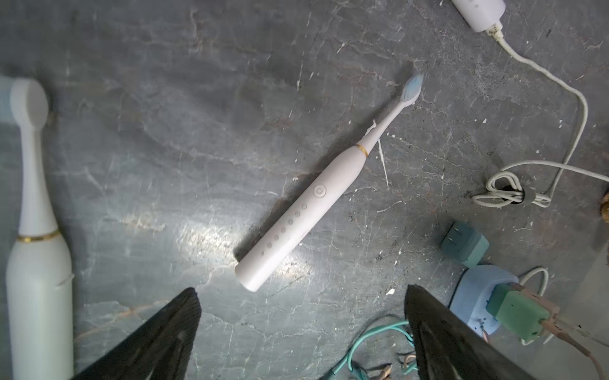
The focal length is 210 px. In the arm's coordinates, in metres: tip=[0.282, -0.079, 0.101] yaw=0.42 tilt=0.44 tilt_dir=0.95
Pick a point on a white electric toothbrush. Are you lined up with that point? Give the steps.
White electric toothbrush: pixel (263, 259)
Going straight down, the gripper lands at: (262, 219)
Gap right in the picture ≈ -0.005 m
Gap up in the picture ≈ -0.021 m
Picture right, in the arm's axes = (cos(yaw), sin(yaw)) = (cos(0.42), sin(0.42)) = (0.913, 0.408)
Picture up, in the arm's axes = (-sin(yaw), cos(yaw)) = (-0.408, 0.913)
Move = gap right × picture right + gap up × picture up = -0.005 × (0.913, 0.408) + (-0.021) × (-0.408, 0.913) = (0.004, -0.021) m
Goal = tip + move = (0.282, -0.079) + (0.004, -0.021) = (0.286, -0.100) m
Distance to move = √(0.004² + (-0.021)²) = 0.021 m
Lined up (within 0.02 m)? 0.021 ≥ 0.02, so no
